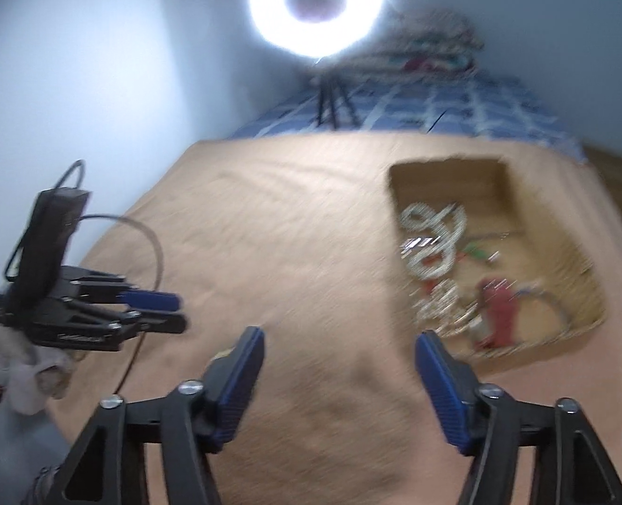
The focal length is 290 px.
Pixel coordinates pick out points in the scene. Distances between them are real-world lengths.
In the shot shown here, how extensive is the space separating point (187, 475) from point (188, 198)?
568 mm

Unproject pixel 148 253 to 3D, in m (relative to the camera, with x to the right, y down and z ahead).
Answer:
(-0.278, 0.001, 0.440)

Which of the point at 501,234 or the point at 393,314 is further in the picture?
the point at 501,234

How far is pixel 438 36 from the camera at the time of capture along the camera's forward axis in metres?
0.754

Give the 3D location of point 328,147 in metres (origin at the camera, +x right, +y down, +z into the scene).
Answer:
(0.032, -0.211, 0.558)

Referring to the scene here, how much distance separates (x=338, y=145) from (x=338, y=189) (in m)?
0.167

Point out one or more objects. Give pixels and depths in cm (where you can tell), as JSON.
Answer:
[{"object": "ring light", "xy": [319, 2]}, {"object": "box", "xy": [583, 268], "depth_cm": 17.4}, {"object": "thin bangle", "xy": [551, 314]}, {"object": "red watch", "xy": [496, 310], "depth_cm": 17.1}]

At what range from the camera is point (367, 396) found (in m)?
0.212

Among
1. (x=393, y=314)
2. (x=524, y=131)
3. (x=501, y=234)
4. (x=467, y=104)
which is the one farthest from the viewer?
(x=467, y=104)

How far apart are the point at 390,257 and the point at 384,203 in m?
0.107

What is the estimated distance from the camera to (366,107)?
0.775 metres

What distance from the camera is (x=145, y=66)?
54.1cm

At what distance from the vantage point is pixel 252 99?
92.8 cm

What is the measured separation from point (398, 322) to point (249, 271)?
188 mm

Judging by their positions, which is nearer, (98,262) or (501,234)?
(501,234)

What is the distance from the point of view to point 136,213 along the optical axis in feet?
1.866

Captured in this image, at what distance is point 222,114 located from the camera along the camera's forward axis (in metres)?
0.829

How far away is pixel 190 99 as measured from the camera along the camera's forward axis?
70.7 centimetres
